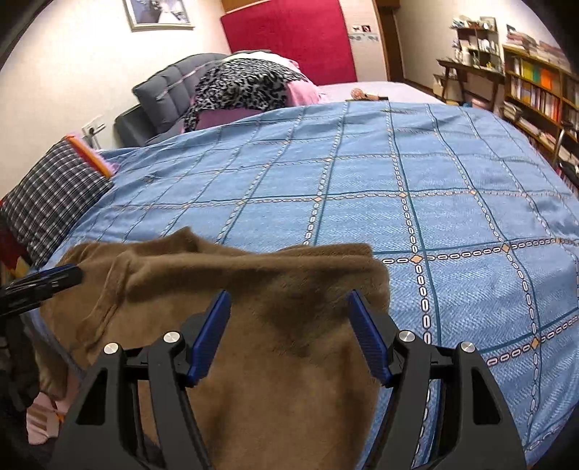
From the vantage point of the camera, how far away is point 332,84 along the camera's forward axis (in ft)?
8.919

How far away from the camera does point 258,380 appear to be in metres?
0.136

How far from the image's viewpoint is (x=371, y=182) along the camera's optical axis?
33.8 centimetres

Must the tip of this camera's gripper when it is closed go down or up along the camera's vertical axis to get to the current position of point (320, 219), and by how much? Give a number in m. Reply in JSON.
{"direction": "up", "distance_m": 0.060}

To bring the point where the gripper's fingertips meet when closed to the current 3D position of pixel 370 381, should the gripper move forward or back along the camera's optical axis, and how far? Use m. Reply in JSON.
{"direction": "back", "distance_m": 0.019}

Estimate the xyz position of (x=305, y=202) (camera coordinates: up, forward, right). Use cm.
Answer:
(5.3, 33.6, 2.8)

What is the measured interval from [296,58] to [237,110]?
2608 mm

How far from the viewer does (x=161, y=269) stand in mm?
208

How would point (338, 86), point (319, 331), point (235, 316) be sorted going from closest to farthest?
point (319, 331), point (235, 316), point (338, 86)

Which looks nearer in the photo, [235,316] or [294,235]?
[235,316]

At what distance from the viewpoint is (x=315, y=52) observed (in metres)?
2.429

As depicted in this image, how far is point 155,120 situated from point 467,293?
1.723 m

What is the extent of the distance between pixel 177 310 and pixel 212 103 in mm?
1145

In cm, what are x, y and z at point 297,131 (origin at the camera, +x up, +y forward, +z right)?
(28.2, 54.8, 2.8)

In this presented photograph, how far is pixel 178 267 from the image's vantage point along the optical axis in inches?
7.89

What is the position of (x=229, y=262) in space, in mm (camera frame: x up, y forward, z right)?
(-21, 184, -49)

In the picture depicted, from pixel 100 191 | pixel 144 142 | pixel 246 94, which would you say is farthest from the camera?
pixel 144 142

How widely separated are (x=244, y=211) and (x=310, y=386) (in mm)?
282

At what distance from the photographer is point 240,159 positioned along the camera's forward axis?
1.693 ft

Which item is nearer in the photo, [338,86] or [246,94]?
[246,94]

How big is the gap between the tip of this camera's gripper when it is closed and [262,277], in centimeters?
4.7

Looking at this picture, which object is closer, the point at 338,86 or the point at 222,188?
the point at 222,188

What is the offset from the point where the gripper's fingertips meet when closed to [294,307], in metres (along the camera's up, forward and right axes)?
(-0.014, 0.028, 0.004)

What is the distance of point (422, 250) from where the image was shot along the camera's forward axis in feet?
0.723

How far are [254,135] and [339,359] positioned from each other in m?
0.622

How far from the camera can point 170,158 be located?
665 millimetres

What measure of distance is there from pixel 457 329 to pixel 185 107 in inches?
76.86
